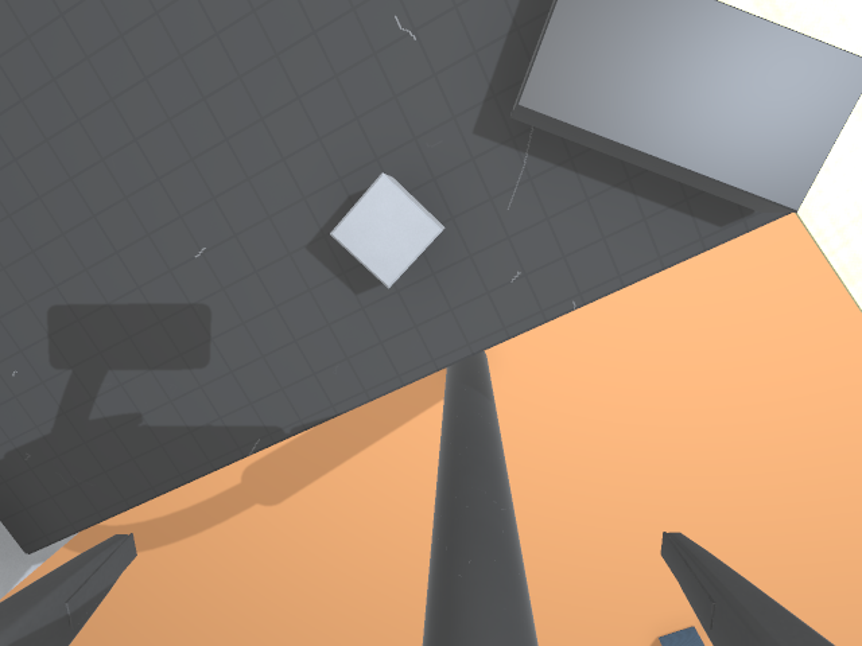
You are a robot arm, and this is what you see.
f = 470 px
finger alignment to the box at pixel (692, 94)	Right by 0.112 m; up by 0.113 m.
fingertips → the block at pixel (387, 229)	0.139 m.
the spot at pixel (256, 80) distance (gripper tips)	0.223 m.
